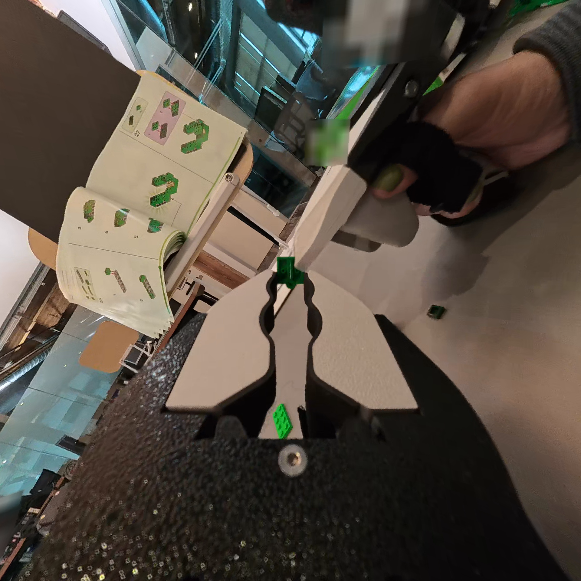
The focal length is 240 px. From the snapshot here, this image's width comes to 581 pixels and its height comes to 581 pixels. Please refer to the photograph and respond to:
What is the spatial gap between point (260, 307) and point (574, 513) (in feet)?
0.41

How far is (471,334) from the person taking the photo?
5.28 inches

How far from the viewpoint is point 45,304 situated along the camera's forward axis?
3.44 metres

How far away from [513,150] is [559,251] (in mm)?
64

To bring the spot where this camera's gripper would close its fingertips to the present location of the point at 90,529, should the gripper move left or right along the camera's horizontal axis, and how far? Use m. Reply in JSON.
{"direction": "left", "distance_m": 0.034}

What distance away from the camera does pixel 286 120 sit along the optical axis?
3369 millimetres

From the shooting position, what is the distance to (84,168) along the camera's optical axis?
1.216ft

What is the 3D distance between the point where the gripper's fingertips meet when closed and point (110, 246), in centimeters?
31.8

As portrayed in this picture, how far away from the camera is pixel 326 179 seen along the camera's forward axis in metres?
0.12

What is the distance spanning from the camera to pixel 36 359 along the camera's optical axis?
3.48 meters

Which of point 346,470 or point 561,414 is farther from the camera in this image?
point 561,414

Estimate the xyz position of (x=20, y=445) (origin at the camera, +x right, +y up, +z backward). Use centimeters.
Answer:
(-395.4, -227.7, -357.3)

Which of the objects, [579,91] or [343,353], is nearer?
[343,353]

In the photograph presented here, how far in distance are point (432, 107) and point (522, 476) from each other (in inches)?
6.39

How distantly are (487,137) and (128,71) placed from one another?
1.617 feet

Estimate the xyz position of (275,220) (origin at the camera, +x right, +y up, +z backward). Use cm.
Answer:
(-23.2, 110.4, -385.7)

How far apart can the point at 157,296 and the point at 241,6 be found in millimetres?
6440

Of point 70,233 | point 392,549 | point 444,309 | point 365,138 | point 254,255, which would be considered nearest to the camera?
point 392,549

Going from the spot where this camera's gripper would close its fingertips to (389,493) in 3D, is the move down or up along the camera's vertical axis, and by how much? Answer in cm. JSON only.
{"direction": "down", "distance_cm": 4.7}

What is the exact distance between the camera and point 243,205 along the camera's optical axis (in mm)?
3700

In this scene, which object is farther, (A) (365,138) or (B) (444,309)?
(B) (444,309)

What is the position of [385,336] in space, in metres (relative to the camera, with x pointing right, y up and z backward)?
(0.033, -0.016, -0.085)

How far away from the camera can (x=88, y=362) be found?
160.4 cm

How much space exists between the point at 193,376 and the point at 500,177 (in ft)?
0.67

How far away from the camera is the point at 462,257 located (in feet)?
0.54

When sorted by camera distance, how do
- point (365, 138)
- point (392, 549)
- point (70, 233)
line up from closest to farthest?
point (392, 549), point (365, 138), point (70, 233)

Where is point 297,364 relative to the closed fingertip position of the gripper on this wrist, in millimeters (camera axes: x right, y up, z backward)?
(7, -89, -118)
